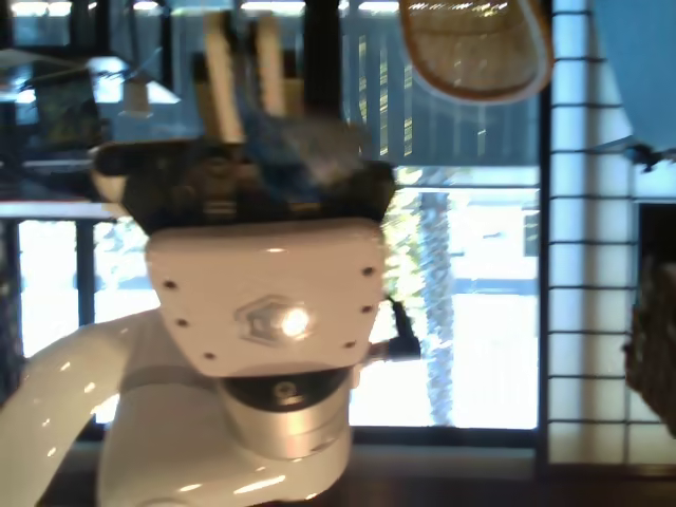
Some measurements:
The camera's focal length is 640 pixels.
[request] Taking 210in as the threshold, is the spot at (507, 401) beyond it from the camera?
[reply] No.
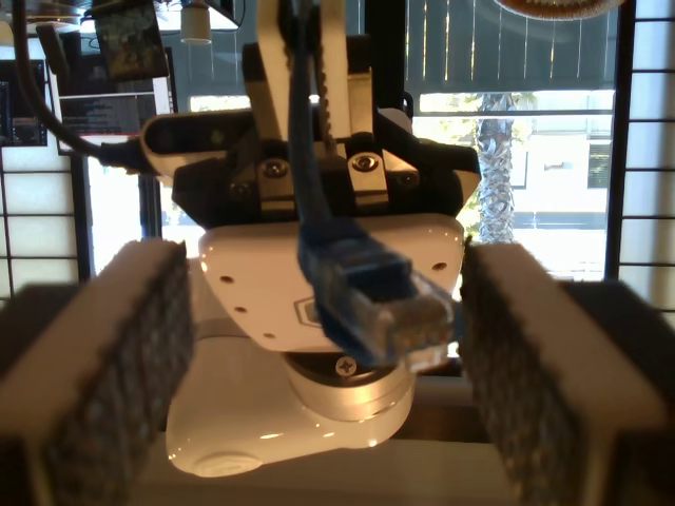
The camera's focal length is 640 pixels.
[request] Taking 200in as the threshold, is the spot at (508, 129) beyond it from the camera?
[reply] No.
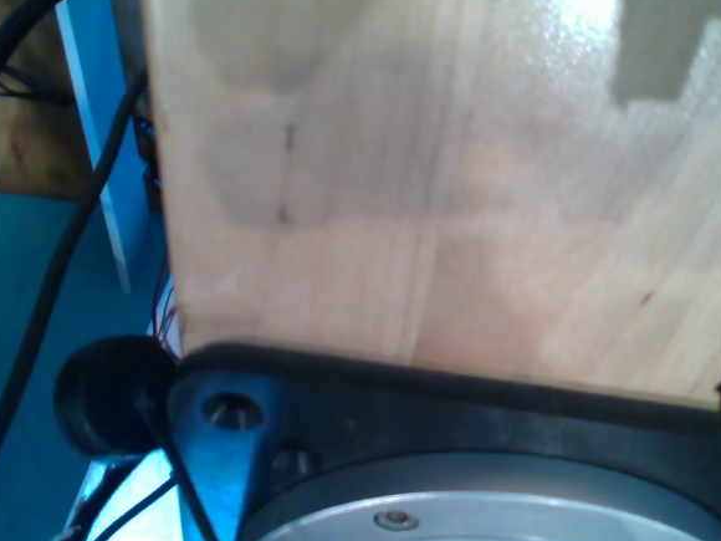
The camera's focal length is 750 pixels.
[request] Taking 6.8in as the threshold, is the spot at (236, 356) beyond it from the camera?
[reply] No.
